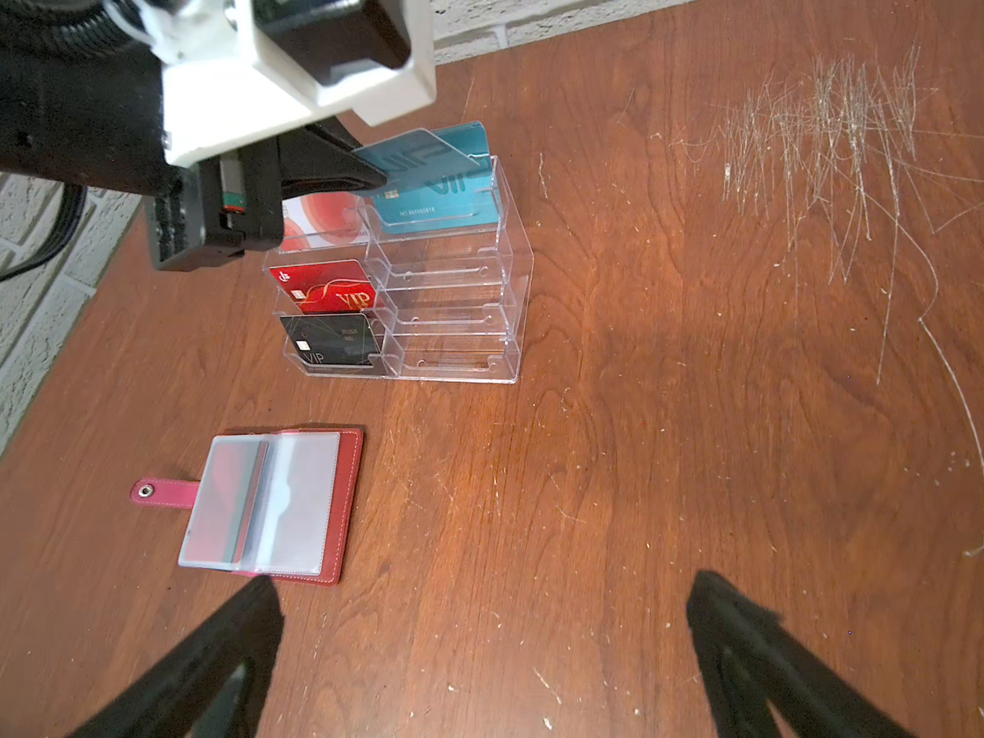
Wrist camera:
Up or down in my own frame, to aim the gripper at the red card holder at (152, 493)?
Down.

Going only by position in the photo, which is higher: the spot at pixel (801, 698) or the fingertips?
The fingertips.

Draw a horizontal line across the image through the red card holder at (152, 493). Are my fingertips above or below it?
Below.

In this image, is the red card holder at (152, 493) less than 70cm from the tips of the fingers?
Yes.

